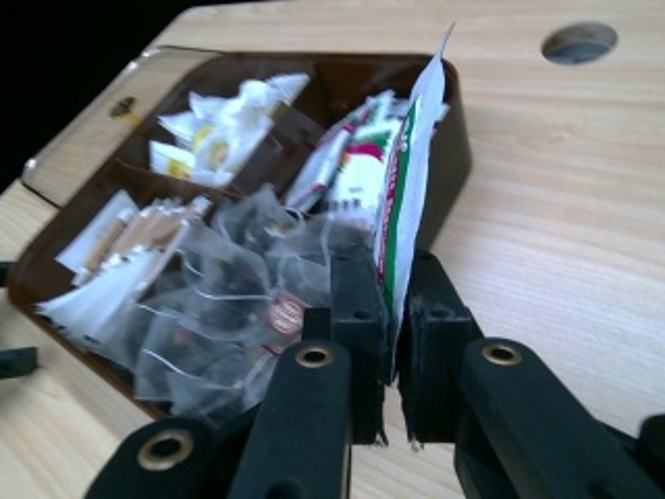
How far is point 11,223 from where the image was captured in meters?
0.490

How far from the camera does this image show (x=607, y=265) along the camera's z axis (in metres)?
0.230

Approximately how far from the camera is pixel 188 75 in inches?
15.40

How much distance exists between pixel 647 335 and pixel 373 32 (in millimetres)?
359

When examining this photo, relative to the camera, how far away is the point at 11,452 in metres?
0.309

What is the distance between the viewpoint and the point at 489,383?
6.2 cm

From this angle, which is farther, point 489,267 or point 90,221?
point 90,221

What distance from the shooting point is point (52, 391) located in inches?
12.84

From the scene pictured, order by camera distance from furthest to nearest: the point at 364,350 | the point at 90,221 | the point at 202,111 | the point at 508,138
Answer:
the point at 202,111, the point at 90,221, the point at 508,138, the point at 364,350

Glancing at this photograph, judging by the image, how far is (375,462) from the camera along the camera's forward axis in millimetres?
219

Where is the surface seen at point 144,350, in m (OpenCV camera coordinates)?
(-0.096, 0.051, 0.232)

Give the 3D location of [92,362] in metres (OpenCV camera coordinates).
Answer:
(-0.125, 0.059, 0.238)

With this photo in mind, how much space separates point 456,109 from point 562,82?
0.368ft

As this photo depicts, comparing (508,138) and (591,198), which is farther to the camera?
(508,138)

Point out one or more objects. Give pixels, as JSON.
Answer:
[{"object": "flat white sachet", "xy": [410, 177]}]

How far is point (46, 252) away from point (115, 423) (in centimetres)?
13.0

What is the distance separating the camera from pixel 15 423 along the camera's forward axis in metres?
0.323

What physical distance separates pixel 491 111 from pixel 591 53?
87 millimetres
